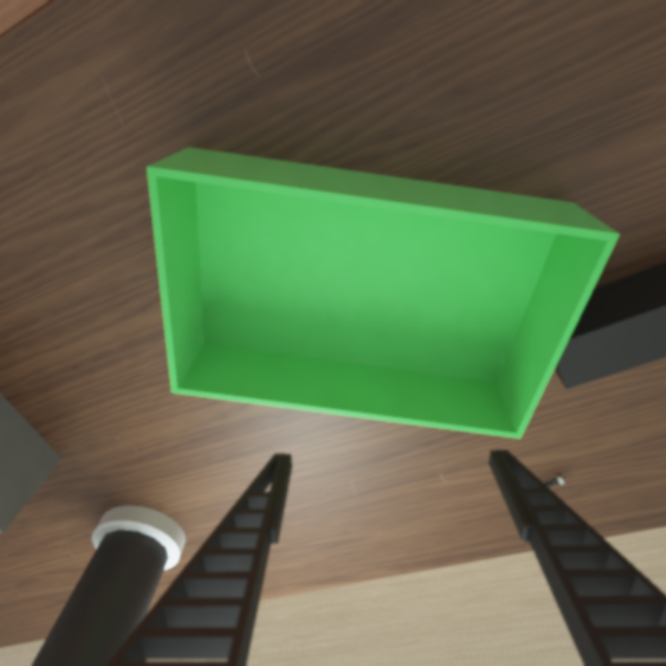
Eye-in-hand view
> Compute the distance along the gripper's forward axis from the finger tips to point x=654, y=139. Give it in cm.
The remaining forward travel before the fingers are even with point x=654, y=139 is 15.0cm.
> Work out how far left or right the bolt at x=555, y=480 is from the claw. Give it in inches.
I need to move sideways to line up with the bolt at x=555, y=480, and the move is 6.6in to the right.
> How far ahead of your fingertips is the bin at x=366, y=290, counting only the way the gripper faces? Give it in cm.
Looking down the gripper's axis, the fingertips are behind the bin at x=366, y=290 by 16.6cm.
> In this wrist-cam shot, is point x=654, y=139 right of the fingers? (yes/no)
yes
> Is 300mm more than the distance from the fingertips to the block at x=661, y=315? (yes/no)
yes
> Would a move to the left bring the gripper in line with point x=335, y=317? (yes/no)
yes
